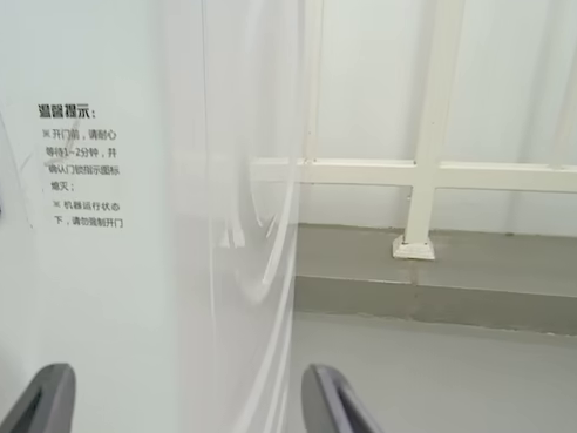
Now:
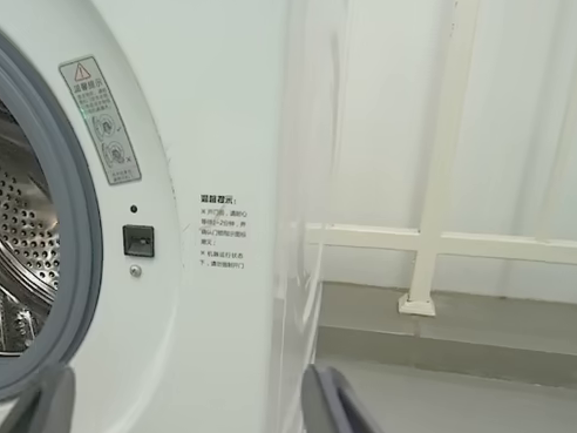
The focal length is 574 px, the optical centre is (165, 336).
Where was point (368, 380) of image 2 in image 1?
[360, 339]
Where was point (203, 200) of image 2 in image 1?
[43, 114]
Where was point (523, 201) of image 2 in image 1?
[533, 122]
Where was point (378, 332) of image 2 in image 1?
[369, 281]
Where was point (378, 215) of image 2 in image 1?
[367, 146]
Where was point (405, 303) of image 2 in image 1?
[400, 246]
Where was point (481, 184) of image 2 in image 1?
[484, 105]
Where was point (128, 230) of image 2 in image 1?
out of view
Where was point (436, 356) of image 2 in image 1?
[435, 306]
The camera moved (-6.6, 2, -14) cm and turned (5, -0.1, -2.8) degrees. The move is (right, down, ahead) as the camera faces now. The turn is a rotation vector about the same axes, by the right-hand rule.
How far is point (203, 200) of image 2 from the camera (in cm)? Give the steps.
In image 1: (43, 114)
Lens distortion: small
Without the rotation = (43, 114) rotated by (-5, 0.1, 2.8) degrees = (57, 164)
Disparity in x = 57 - 203 = -146 px
Pixels from centre = 57 - 165 = -108 px
Depth = (focal length * move right - pixels from centre * move ahead) / disparity = (574 * (-6.6) - (-108) * (-14)) / (-146) = (-3788.4 - 1512) / (-146) = -5300.4 / (-146) = 36.3 cm
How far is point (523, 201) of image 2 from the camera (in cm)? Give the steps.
In image 1: (533, 122)
Lens distortion: too large to triangulate
Estimated depth: about 121.5 cm
